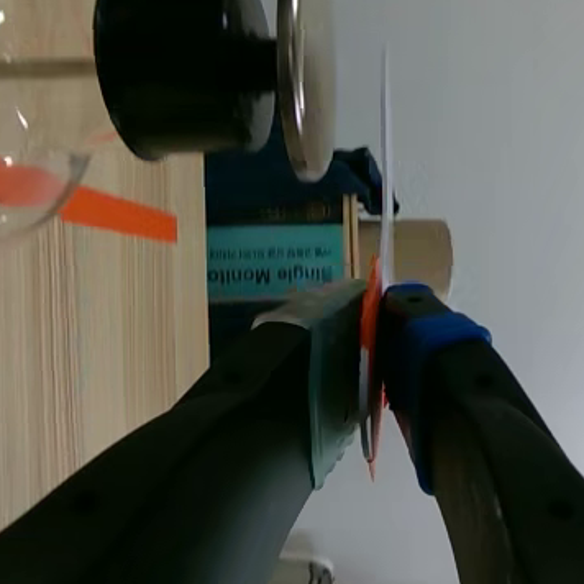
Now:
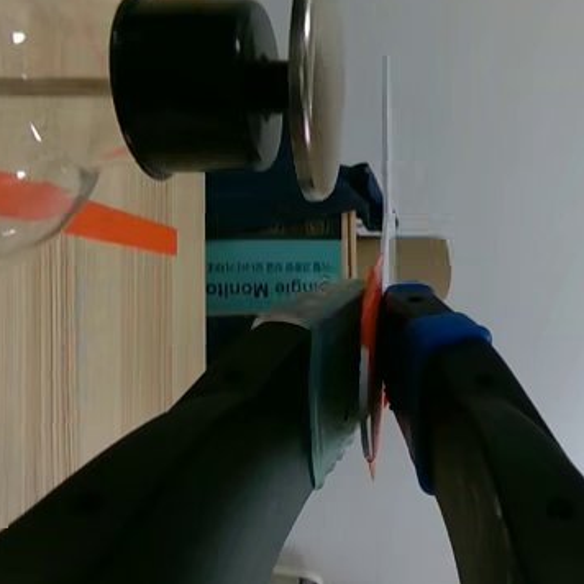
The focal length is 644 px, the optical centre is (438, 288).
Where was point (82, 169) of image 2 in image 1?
[72, 154]
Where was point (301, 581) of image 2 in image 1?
[310, 566]
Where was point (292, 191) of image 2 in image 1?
[288, 173]
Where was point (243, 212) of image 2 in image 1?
[242, 196]
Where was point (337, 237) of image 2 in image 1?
[338, 221]
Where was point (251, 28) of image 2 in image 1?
[238, 3]
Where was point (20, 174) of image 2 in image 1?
[8, 160]
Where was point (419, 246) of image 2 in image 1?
[420, 228]
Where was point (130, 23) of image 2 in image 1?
[115, 1]
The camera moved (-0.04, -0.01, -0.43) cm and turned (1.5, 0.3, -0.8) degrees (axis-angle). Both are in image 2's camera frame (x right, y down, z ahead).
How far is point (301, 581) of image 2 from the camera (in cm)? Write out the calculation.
Same point in image 1: (310, 566)
Lens distortion: small
With the camera's turn undone = (310, 566) rotated by (-1.5, -0.3, 0.8) degrees = (301, 585)
Shift in y = 585 - 581 = 4 px, too small to triangulate
Estimated depth ≈ 195.5 cm
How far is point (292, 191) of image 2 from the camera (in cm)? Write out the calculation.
Same point in image 1: (288, 173)
Lens distortion: small
With the camera's turn undone = (288, 173) rotated by (-1.5, -0.3, 0.8) degrees = (287, 188)
Shift in x = 287 - 292 = -5 px, too small to triangulate
Estimated depth ≈ 57.8 cm
